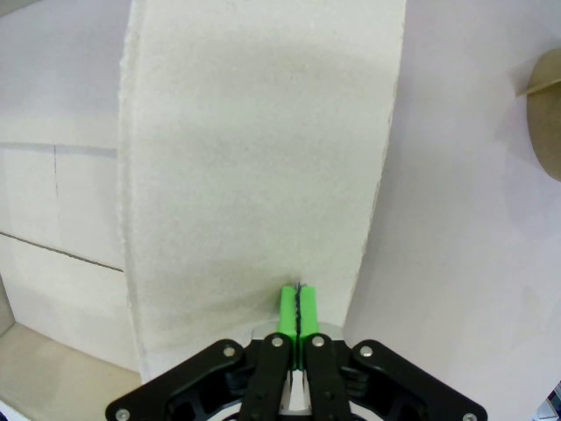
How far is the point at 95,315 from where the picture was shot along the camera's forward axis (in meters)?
0.246

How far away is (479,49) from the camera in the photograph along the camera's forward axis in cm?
15.7

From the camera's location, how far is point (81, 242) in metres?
0.222

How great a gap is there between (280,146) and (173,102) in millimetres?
43

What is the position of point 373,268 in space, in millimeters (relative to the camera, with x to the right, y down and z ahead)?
(66, 36, 213)

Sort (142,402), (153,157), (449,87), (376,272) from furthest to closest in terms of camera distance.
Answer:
(376,272)
(449,87)
(153,157)
(142,402)

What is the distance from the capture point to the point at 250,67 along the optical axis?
0.338 ft

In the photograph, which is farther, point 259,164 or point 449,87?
point 449,87

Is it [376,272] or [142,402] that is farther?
[376,272]

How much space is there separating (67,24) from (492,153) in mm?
325

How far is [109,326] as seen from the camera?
0.249 meters

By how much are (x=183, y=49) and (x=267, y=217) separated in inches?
2.86

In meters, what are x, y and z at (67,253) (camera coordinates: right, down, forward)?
(-0.186, 0.031, 0.227)

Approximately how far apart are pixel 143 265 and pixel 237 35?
0.315ft

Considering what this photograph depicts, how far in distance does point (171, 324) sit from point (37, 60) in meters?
0.230

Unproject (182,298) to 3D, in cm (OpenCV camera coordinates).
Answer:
(-4.3, 3.5, 12.9)

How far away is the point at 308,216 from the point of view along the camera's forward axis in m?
0.131

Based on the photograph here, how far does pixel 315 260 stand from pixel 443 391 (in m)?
0.082

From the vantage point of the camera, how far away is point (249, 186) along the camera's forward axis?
4.72 inches

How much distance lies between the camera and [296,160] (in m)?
0.121

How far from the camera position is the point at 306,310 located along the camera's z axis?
0.120 meters

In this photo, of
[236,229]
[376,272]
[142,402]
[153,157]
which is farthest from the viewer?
[376,272]

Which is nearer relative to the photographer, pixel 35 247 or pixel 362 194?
pixel 362 194
